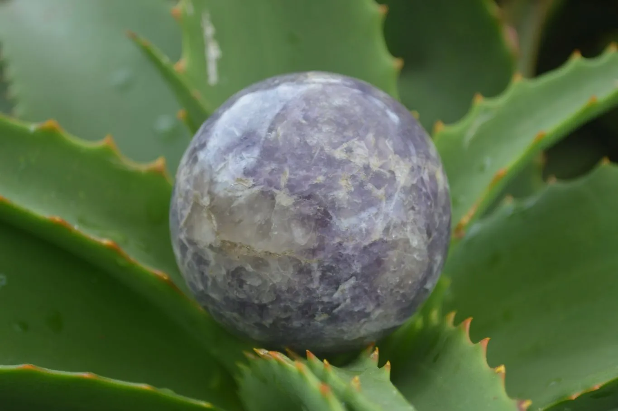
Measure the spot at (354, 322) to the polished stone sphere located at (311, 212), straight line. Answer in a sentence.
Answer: I'd say 2.7 centimeters.
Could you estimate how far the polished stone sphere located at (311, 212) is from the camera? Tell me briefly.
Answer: 18.5 centimeters.
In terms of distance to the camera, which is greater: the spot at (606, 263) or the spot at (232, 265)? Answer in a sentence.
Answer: The spot at (606, 263) is more distant.
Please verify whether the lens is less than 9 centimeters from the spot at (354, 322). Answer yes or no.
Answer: No.
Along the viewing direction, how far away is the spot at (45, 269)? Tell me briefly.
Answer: 22.4 centimeters.
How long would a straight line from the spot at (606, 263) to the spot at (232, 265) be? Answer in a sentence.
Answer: That's roughly 10.6 centimeters.
